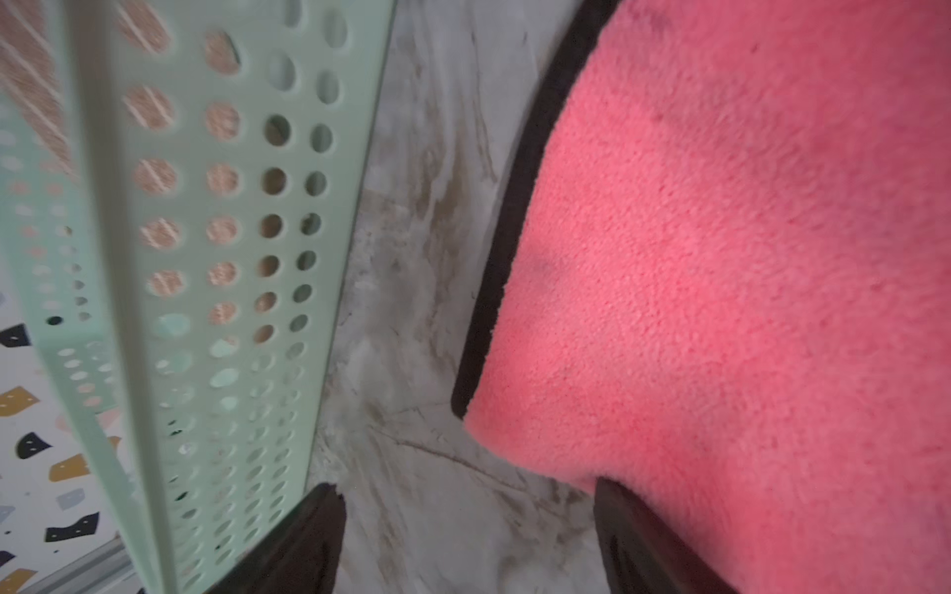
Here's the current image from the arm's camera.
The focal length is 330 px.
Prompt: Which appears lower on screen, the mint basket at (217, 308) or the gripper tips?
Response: the gripper tips

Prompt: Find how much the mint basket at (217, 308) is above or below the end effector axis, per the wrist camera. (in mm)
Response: up: 39

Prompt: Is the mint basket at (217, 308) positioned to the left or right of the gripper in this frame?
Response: left

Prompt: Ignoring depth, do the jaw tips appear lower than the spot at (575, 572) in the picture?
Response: no

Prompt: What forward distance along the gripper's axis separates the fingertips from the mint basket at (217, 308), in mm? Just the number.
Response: 31

